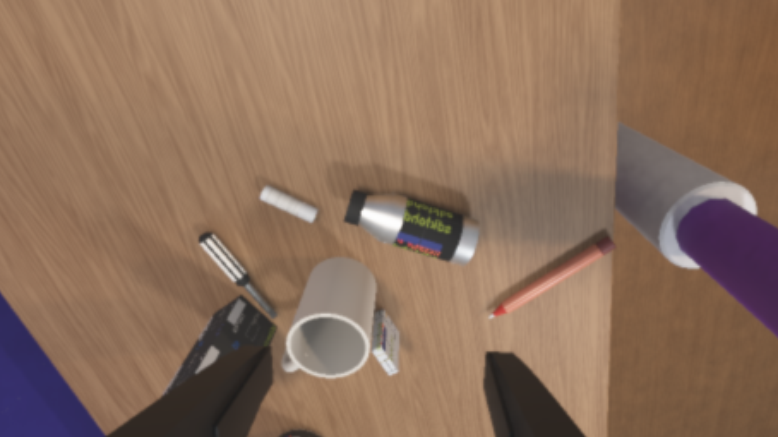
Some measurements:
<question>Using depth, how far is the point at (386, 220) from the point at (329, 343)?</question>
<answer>13.7cm</answer>
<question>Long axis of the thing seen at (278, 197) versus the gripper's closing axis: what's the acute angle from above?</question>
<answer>28 degrees</answer>
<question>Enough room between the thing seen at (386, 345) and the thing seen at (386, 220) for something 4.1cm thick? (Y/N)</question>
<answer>Y</answer>
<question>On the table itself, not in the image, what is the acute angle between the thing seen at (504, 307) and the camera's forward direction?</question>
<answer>46 degrees</answer>
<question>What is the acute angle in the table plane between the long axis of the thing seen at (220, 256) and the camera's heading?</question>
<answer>35 degrees</answer>
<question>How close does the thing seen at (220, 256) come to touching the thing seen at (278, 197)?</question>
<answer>6.1cm</answer>
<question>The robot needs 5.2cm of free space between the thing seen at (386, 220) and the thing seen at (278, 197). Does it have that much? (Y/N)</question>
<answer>N</answer>
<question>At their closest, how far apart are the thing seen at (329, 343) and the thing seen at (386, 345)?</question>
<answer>1.2cm</answer>
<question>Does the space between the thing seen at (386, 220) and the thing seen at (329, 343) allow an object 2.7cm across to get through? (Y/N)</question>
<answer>Y</answer>
